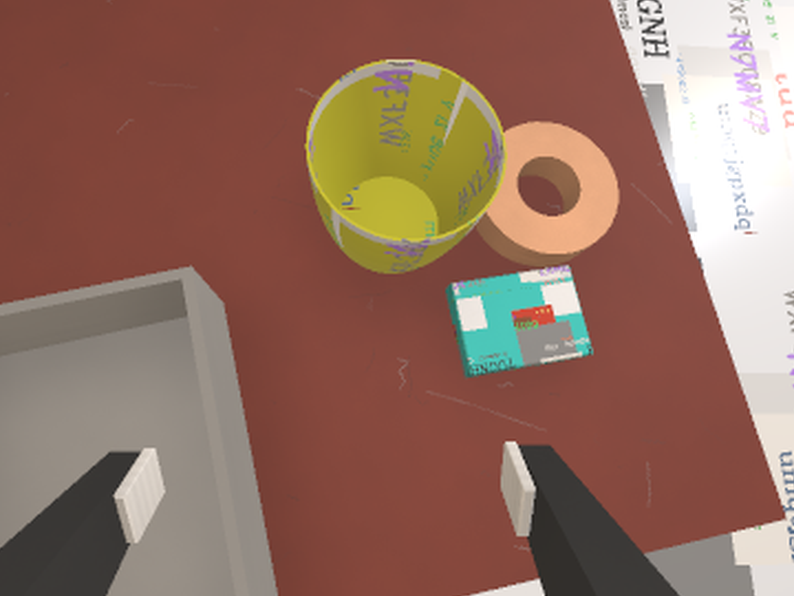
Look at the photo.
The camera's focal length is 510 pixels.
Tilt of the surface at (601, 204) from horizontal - 0 degrees
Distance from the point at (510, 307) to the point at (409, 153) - 8.9cm
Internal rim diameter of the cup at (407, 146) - 7.2cm
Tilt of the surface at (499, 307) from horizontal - 0 degrees
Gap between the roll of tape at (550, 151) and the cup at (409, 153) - 1.2cm
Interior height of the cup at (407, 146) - 7.0cm
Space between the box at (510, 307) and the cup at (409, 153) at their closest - 1.4cm
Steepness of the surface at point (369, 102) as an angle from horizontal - 86 degrees
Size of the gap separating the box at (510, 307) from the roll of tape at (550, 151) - 0.4cm
